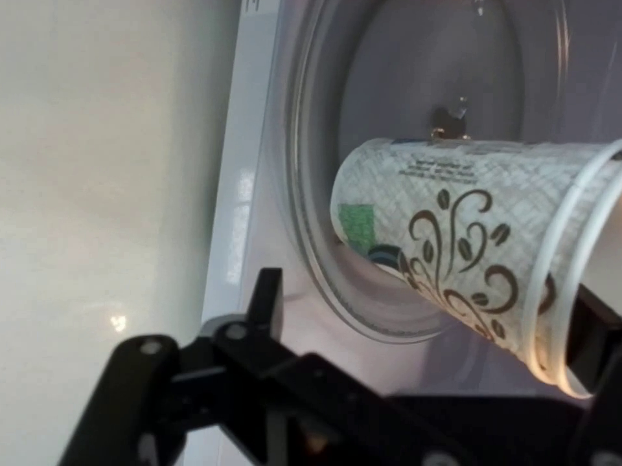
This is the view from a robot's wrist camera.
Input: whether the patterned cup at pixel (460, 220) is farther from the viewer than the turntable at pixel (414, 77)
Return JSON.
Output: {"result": false}
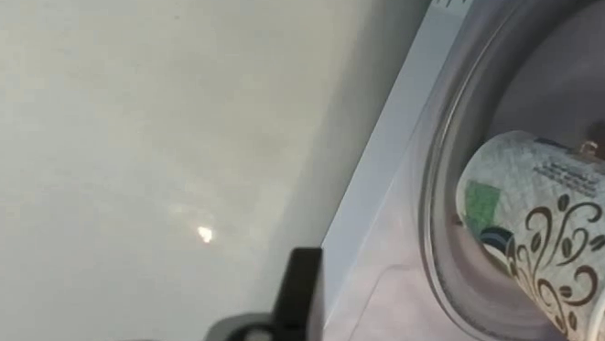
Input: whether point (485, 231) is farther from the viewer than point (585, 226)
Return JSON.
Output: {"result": true}
